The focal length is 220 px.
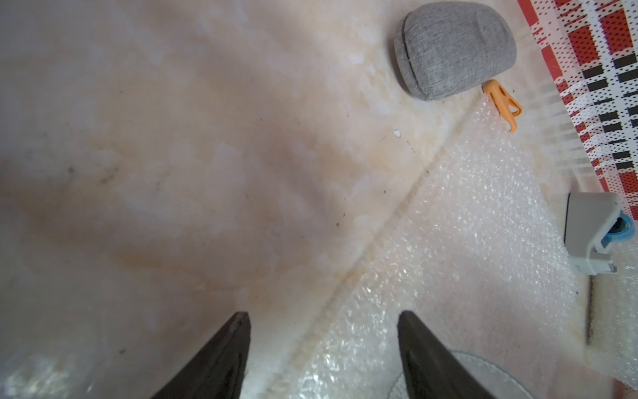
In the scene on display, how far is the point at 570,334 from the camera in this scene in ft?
1.064

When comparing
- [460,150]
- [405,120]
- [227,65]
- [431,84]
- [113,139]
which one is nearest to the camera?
[113,139]

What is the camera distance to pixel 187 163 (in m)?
0.098

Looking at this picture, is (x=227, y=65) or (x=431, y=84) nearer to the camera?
(x=227, y=65)

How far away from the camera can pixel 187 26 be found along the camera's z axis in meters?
0.103

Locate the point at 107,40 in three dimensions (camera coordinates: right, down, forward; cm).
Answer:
(-8.5, -5.8, 8.8)

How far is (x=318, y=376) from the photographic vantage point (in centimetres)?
12.1

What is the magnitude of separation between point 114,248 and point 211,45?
0.093 m

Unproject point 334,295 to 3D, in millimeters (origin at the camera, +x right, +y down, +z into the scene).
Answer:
(8, 53, 130)

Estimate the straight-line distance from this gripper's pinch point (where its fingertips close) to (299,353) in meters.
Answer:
0.036

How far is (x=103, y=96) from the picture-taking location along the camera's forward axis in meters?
0.086

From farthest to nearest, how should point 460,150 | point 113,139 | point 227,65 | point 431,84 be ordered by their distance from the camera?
point 460,150 > point 431,84 > point 227,65 > point 113,139

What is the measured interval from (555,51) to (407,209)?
474 millimetres

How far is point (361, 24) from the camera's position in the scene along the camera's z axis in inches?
6.25

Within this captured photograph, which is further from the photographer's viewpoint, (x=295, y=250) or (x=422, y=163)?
(x=422, y=163)

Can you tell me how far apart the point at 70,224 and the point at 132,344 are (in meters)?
0.047

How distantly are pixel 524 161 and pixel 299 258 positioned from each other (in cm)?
32.6

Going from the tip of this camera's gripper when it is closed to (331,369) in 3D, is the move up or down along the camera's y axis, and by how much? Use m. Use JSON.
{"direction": "down", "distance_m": 0.040}

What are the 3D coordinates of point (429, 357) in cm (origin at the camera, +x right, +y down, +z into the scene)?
(3.4, 4.6, 6.9)

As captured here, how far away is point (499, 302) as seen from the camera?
0.740 ft

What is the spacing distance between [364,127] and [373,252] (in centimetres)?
7.8

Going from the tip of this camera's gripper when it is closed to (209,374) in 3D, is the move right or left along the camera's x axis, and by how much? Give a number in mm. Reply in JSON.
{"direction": "left", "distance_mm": 32}

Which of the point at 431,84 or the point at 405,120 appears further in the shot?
the point at 405,120

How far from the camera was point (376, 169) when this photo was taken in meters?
0.155

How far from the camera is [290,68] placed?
5.03 inches

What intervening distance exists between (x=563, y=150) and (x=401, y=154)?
0.406 m

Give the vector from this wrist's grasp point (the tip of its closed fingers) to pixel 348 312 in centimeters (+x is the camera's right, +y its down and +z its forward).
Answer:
(1.6, 1.4, 3.9)
